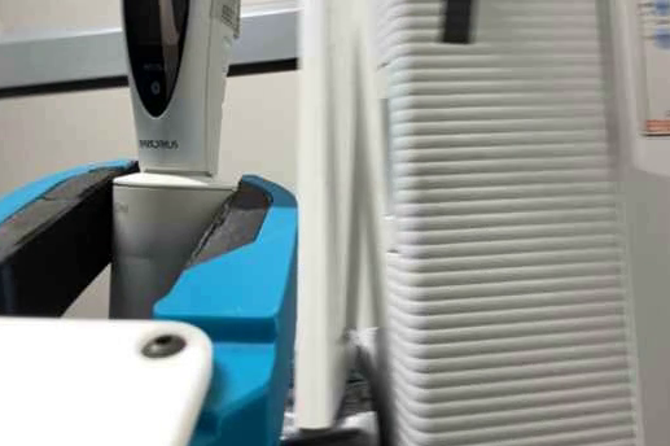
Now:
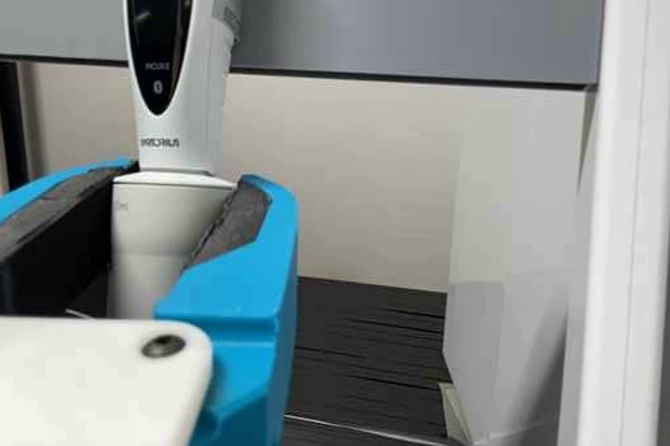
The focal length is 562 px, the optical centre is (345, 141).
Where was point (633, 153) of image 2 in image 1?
[313, 75]
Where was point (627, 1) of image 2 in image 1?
[307, 19]
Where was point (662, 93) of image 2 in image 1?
[322, 51]
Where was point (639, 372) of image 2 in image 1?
[320, 160]
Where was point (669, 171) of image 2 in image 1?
[327, 80]
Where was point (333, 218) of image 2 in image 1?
hidden
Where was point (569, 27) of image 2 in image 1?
[288, 33]
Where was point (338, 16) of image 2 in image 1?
hidden
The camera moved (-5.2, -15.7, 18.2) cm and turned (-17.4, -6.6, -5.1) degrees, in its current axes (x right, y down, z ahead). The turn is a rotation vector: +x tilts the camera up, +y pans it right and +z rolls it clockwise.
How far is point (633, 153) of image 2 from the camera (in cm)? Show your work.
In image 1: (313, 75)
Lens distortion: small
With the camera's turn undone = (313, 75) rotated by (17.4, 6.6, 5.1) degrees = (393, -110)
Disparity in y = -110 − 153 = -263 px
Pixels from centre = -110 − 141 = -251 px
Depth = (focal length × move down − pixels from centre × move ahead) ÷ disparity = (562 × (-15.7) − (-251) × 18.2) ÷ (-263) = (-8823.4 − (-4568.2)) ÷ (-263) = -4255.2 ÷ (-263) = 16.2 cm
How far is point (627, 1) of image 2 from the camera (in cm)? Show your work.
In image 1: (307, 19)
Lens distortion: small
With the camera's turn undone = (307, 19) rotated by (17.4, 6.6, 5.1) degrees = (392, -179)
Disparity in x = 392 − 627 = -235 px
Pixels from centre = 392 − 345 = 47 px
Depth = (focal length × move right − pixels from centre × move ahead) ÷ disparity = (562 × (-5.2) − 47 × 18.2) ÷ (-235) = (-2922.4 − 855.4) ÷ (-235) = -3777.8 ÷ (-235) = 16.1 cm
